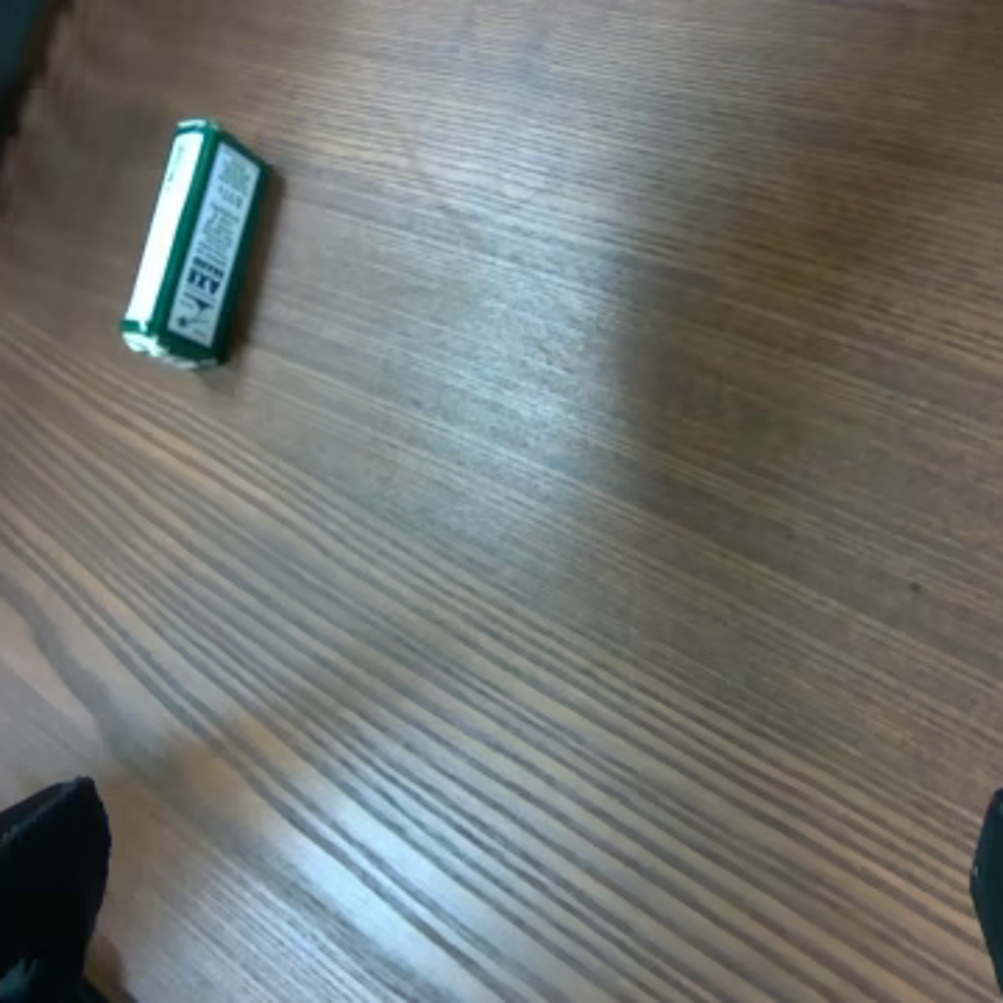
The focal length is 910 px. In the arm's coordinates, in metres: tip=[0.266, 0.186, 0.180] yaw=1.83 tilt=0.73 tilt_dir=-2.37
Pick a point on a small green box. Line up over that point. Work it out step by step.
Small green box: at (204, 213)
Going straight down, the gripper lands at: (802, 729)
Offset right in the picture ≈ -0.230 m
Offset up in the picture ≈ 0.204 m
Picture right, in the arm's axes = (cos(yaw), sin(yaw)) = (cos(1.83), sin(1.83)) = (-0.256, 0.967)
Picture up, in the arm's axes = (-sin(yaw), cos(yaw)) = (-0.967, -0.256)
Move = offset right × picture right + offset up × picture up = -0.230 × (-0.256, 0.967) + 0.204 × (-0.967, -0.256) = (-0.138, -0.275) m
New position = tip + move = (0.266, 0.186) + (-0.138, -0.275) = (0.128, -0.089) m
Length of the move = √((-0.138)² + (-0.275)²) = 0.308 m
Already lined up (within 0.02 m)? 0.308 ≥ 0.02, so no
